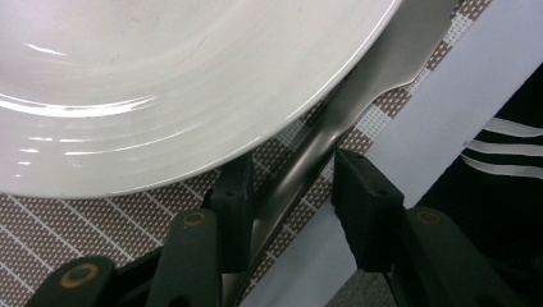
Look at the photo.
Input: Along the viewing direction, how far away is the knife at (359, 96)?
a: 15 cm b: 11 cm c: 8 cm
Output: b
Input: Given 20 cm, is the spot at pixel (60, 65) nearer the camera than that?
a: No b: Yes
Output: b
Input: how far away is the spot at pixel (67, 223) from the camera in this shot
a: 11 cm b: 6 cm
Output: a
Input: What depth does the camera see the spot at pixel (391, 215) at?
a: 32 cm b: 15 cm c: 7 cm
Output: c
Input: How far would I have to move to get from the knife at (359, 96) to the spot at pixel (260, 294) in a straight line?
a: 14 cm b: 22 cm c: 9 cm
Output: c
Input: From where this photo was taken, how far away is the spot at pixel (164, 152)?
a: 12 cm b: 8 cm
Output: b
